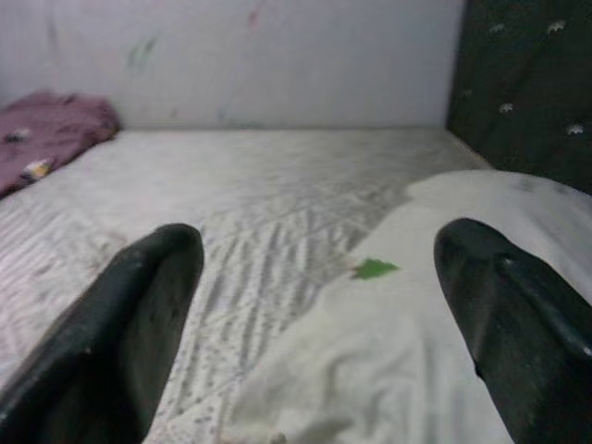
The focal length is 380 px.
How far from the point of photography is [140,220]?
0.778 metres

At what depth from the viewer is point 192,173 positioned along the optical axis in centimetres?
100.6

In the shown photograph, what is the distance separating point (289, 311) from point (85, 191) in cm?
66.4

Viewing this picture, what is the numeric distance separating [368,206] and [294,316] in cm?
36.8

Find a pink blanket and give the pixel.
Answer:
[52,119]

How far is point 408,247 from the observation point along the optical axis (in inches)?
15.76

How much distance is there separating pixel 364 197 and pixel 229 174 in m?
0.365

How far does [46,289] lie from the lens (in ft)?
1.914

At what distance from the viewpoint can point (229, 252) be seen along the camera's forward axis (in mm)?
662

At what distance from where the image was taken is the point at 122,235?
72.5cm

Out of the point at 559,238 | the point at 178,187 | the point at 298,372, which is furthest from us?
the point at 178,187

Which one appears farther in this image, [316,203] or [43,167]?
[43,167]

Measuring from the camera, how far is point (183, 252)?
3.50 inches

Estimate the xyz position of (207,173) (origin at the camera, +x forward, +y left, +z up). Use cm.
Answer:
(100.4, 24.2, 12.6)

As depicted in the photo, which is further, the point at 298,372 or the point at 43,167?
the point at 43,167

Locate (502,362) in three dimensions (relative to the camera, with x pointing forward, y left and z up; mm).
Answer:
(74, -40, -28)

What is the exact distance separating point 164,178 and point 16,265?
40.6 centimetres

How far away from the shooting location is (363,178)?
94.6cm
